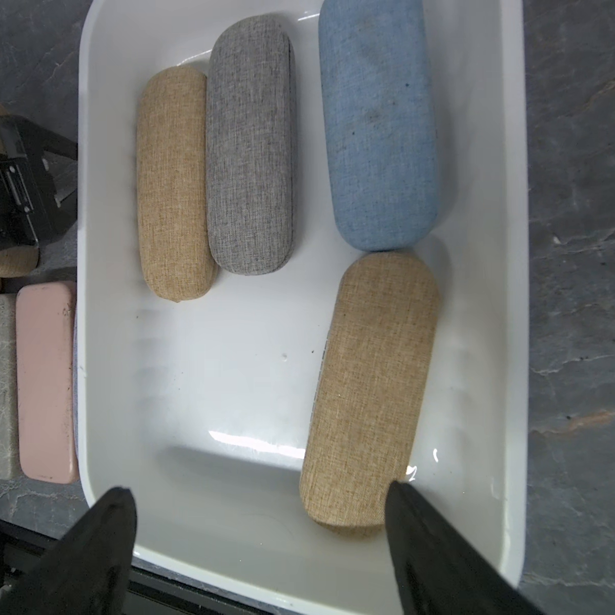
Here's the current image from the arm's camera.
How far must the jaws travel forward to reach the level of the blue fabric oblong case seen at x=377, y=99? 16.1cm.
Does the white tub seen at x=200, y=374 appear on the left or right relative to the tool tip? Left.
In this image, is the grey case seen at x=251, y=101 less than 30cm from the tips of the fingers? Return a boolean. True
